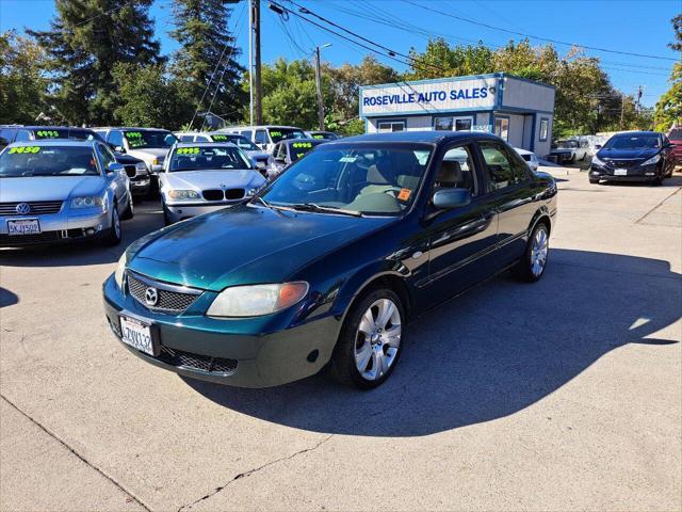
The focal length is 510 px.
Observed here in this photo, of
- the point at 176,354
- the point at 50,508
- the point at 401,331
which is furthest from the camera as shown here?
the point at 401,331

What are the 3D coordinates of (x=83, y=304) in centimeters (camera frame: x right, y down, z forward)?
(-254, 48, 499)

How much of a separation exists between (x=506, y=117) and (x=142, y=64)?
33979 mm

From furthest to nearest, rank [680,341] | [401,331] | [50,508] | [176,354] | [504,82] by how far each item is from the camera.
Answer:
[504,82]
[680,341]
[401,331]
[176,354]
[50,508]

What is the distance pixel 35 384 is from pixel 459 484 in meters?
2.80

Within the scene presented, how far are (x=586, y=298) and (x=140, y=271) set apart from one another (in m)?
4.25

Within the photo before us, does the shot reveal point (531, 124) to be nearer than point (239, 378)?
No

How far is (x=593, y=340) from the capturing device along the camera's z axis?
4.05m

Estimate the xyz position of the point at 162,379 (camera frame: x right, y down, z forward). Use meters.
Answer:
(-1.21, 0.84, 3.44)

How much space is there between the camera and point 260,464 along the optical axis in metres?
2.56

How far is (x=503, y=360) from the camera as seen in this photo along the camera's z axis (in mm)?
3693

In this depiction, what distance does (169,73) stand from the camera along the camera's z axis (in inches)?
1884

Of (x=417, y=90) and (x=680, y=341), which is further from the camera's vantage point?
(x=417, y=90)

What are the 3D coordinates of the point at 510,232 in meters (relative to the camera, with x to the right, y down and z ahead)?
(1.62, -0.23, 4.82)

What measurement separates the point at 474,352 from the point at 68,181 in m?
6.01

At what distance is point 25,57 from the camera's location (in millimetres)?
44094

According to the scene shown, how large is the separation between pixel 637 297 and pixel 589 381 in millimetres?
2284

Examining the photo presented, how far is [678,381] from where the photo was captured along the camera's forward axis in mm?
3400

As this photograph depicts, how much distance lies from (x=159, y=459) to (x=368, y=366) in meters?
1.31

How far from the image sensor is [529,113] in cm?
2792

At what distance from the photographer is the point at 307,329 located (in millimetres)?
2719

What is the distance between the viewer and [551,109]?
2997 centimetres

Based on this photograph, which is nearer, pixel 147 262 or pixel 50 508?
pixel 50 508
